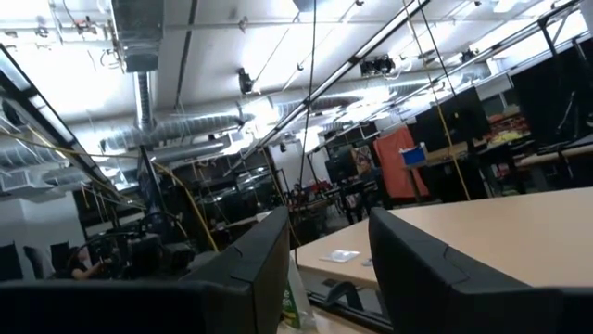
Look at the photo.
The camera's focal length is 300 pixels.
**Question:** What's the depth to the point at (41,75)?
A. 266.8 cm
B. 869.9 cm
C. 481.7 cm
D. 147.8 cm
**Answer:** A. 266.8 cm

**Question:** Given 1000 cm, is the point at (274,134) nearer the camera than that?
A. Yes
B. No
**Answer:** A. Yes

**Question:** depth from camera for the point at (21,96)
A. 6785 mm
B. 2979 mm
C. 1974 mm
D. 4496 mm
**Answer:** C. 1974 mm

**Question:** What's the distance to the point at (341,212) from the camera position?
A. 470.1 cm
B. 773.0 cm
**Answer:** A. 470.1 cm

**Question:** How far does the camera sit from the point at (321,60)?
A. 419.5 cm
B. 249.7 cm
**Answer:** A. 419.5 cm

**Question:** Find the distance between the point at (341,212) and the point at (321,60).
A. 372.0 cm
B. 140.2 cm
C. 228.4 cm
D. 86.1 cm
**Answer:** C. 228.4 cm

